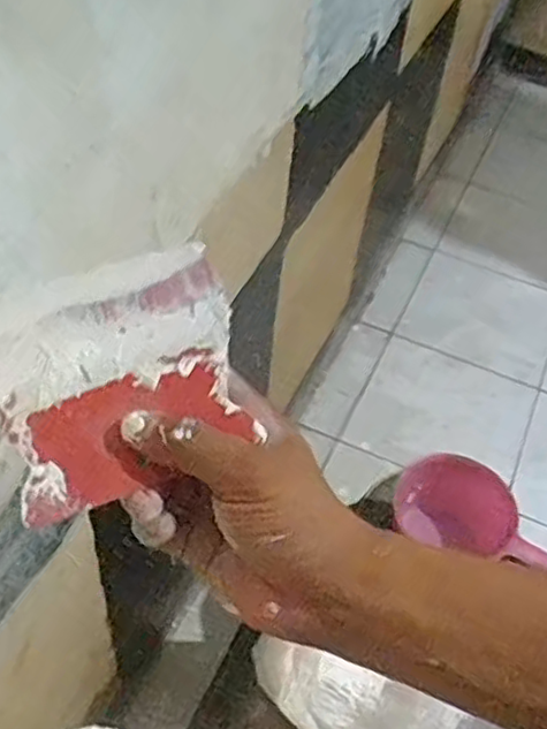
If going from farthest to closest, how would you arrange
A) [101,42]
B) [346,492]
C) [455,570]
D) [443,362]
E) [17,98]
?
[443,362] → [346,492] → [101,42] → [17,98] → [455,570]

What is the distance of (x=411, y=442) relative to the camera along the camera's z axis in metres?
1.286

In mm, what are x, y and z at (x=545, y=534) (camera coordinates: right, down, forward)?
(436, 273, 1189)

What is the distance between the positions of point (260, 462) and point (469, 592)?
0.331 ft

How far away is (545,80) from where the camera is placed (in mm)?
1869

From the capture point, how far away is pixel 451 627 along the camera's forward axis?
30.0 cm

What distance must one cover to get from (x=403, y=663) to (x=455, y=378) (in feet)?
3.559

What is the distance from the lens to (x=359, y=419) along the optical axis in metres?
1.295

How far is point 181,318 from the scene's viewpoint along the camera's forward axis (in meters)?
0.345

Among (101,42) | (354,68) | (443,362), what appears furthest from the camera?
(443,362)

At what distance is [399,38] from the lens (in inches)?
38.06

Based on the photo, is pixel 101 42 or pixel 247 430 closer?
pixel 247 430

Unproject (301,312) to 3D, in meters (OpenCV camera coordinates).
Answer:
(0.050, -0.094, 1.366)

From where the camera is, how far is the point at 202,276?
354mm

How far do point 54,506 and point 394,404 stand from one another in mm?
1062

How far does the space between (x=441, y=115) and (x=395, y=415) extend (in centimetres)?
54.3

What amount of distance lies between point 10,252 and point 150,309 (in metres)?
0.087

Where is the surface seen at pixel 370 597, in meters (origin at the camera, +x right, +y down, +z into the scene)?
(0.039, 0.095, 0.301)

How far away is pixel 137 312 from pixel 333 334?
101.0cm

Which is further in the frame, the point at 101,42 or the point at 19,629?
the point at 19,629

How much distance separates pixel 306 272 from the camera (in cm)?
130.8

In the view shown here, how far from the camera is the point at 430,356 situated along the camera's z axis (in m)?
1.371

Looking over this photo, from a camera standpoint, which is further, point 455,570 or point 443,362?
point 443,362
